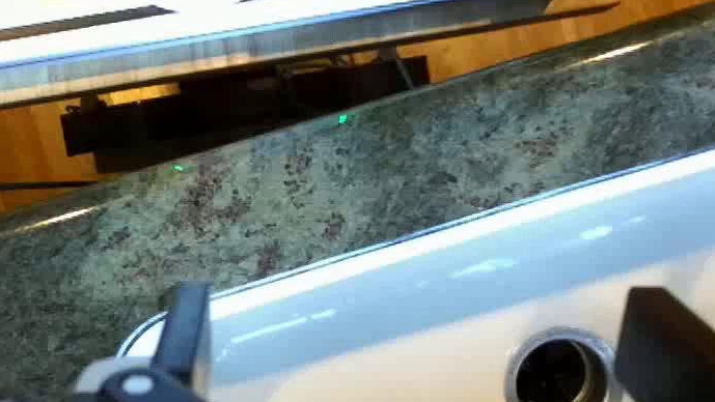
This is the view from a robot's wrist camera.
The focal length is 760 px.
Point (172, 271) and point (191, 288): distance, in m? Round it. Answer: 0.36 m
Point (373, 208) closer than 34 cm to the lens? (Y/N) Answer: N
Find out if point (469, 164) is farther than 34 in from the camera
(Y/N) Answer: N
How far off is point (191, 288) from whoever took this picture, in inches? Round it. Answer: 6 in
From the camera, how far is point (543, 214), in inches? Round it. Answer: 21 in
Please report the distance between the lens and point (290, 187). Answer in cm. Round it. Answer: 50 cm
